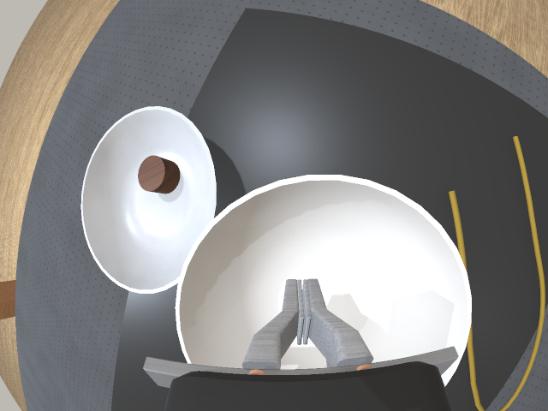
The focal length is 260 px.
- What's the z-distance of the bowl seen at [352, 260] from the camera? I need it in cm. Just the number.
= 17.9
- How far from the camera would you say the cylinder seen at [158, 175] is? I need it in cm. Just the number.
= 19.6
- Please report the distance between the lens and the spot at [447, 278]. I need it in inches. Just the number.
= 4.9
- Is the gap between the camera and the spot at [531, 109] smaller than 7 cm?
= No
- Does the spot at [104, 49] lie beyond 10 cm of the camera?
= Yes
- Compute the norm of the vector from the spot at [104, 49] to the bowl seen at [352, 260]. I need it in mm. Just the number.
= 408
